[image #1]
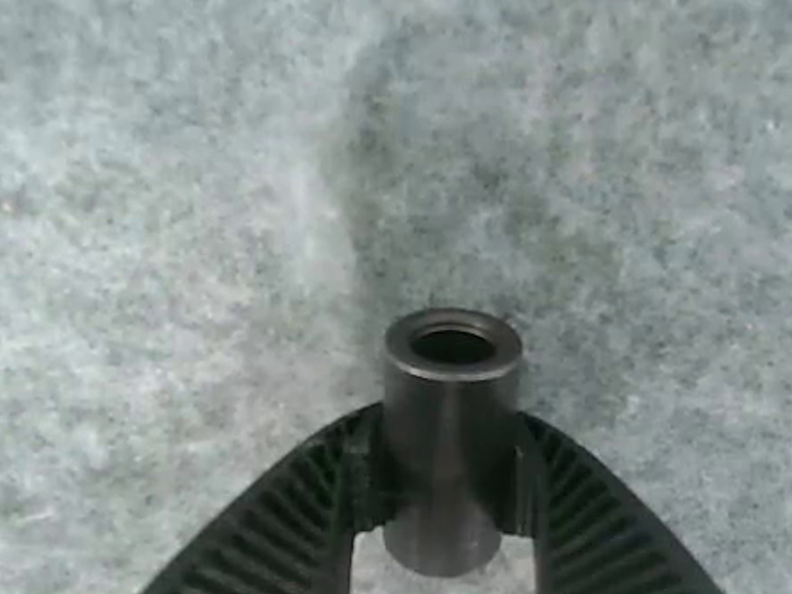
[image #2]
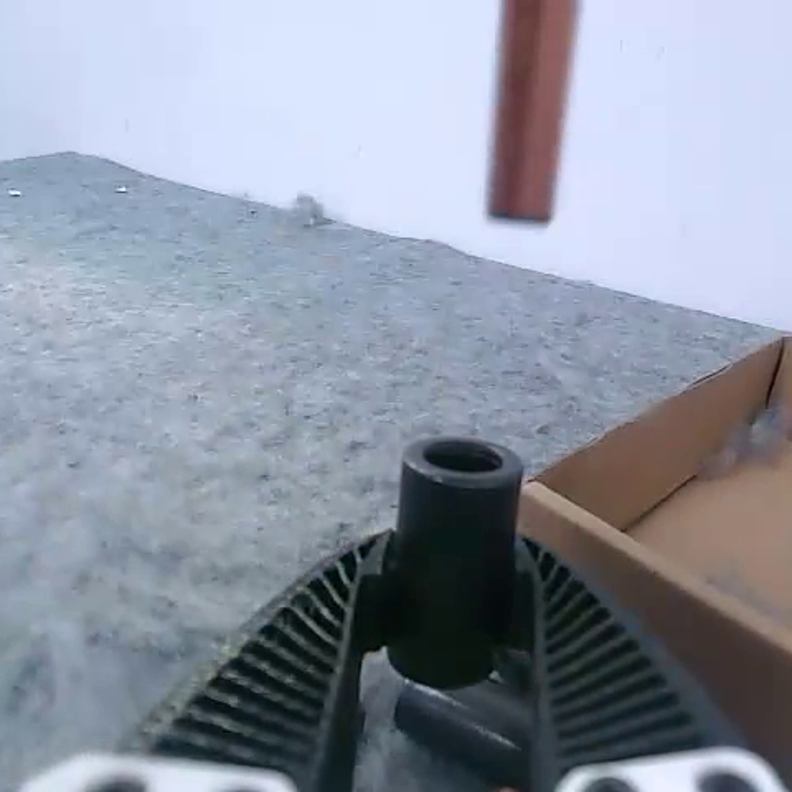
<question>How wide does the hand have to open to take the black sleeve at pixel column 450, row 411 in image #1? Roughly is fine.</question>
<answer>Just about 0.02 m.</answer>
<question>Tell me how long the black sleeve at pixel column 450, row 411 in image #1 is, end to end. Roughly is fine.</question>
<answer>I'd put the black sleeve at pixel column 450, row 411 in image #1 at 0.04 m.</answer>
